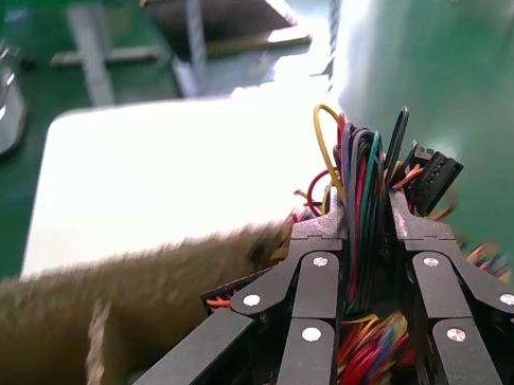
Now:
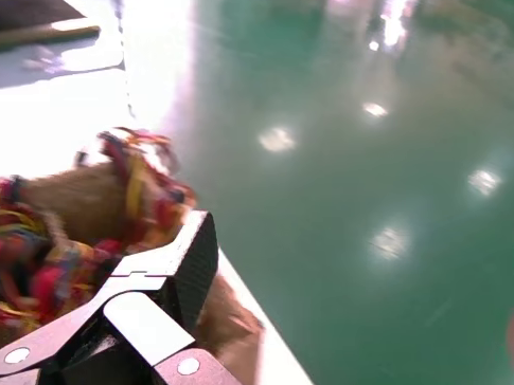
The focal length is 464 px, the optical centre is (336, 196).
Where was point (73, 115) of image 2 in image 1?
[296, 127]
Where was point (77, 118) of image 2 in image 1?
[299, 131]
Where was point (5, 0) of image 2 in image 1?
[233, 13]
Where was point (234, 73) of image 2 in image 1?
[423, 86]
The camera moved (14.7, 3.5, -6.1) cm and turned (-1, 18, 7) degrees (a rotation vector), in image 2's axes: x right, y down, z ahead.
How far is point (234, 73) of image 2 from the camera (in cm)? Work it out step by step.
Same point in image 1: (423, 86)
Lens distortion: small
Without the rotation = (423, 86) rotated by (1, -18, -7) degrees = (262, 77)
Parallax in x = 262 - 234 = 28 px
Pixels from centre = 262 - 336 = -74 px
Depth = (focal length × move right - pixels from centre × move ahead) / parallax = (464 × 14.7 - (-74) × (-6.1)) / 28 = (6820.8 - 451.4) / 28 = 6369.4 / 28 = 227.5 cm
